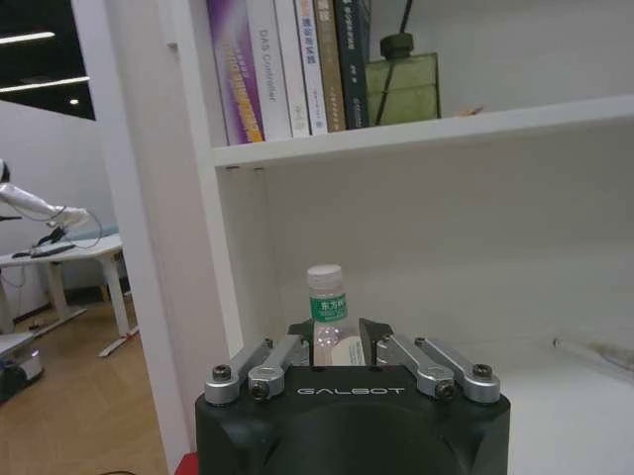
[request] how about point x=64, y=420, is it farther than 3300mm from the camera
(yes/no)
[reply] no
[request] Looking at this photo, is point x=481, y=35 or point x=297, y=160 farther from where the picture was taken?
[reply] point x=481, y=35
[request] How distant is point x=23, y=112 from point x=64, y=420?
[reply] roughly 3428mm
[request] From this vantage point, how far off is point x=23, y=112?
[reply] roughly 3924mm
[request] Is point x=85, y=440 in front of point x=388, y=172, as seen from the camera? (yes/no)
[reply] no
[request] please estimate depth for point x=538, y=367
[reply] roughly 555mm
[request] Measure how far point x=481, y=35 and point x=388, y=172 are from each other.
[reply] roughly 241mm
